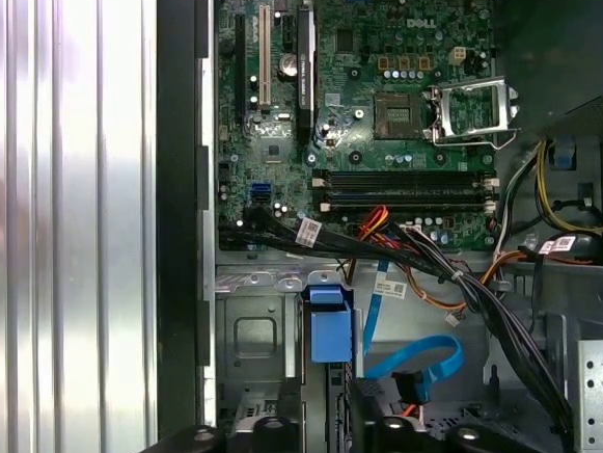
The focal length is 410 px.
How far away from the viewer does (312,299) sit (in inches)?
8.32

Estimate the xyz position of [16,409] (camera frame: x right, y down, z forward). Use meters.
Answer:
(-0.253, 0.163, 0.356)

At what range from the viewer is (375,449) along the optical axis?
0.349ft

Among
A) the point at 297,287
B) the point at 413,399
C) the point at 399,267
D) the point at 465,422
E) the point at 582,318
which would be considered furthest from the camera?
the point at 465,422

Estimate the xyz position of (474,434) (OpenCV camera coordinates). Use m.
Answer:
(0.047, 0.056, 0.109)

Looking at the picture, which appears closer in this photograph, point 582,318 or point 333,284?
point 333,284

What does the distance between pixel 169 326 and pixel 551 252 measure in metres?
0.263

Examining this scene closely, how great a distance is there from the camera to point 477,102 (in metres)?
0.371

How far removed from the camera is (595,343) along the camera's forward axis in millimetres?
216

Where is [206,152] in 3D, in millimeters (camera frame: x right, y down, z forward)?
(-47, -37, 205)

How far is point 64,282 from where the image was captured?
365 millimetres

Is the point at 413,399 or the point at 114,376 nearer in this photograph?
the point at 413,399

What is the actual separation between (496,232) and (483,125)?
96 millimetres

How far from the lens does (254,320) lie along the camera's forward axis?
1.202 ft

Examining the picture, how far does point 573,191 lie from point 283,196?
0.269 metres

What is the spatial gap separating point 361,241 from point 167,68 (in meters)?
0.161

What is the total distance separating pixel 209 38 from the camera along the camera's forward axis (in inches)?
8.23

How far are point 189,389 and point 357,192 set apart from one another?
0.216m

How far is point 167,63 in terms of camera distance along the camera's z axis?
20.0 centimetres

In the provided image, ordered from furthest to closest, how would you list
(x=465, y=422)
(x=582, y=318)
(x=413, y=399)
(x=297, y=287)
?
(x=465, y=422) > (x=582, y=318) > (x=297, y=287) > (x=413, y=399)

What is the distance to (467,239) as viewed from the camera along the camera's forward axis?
1.197ft

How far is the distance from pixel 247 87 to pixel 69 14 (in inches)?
7.14

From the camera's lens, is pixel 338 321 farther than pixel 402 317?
No
